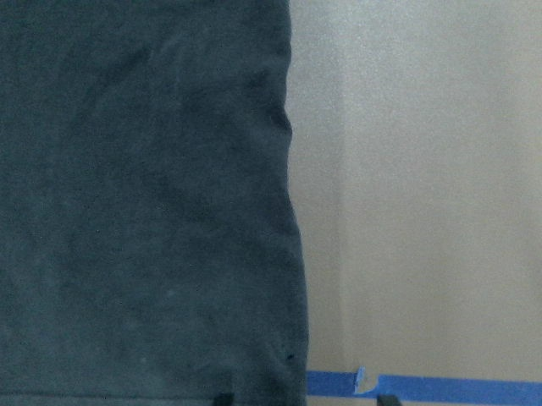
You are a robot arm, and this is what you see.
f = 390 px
**Question:** Checking: how far is point (273, 108) from point (86, 362)?
Options: 13.1cm | 8.5cm
**Answer:** 13.1cm

**Question:** How far off is point (273, 108) from whoever took this picture?
Options: 30.8cm | 57.5cm | 16.5cm
**Answer:** 16.5cm

**Question:** Give the depth of point (178, 97) relative to the camera.
Options: 38.1cm | 8.1cm | 17.6cm
**Answer:** 17.6cm

**Question:** In this picture, how far from the camera is point (86, 362)?
Options: 16.2cm | 29.1cm | 94.1cm | 52.3cm
**Answer:** 16.2cm

**Question:** Point (229, 214) from point (360, 99), distance?
Options: 8.0cm | 13.8cm
**Answer:** 8.0cm

**Question:** Determine whether point (241, 112) is positioned at a distance of less than 30cm from the camera.
Options: No | Yes
**Answer:** Yes

**Question:** Depth reading at point (511, 73)?
Options: 8.7cm | 18.2cm | 4.1cm
**Answer:** 18.2cm

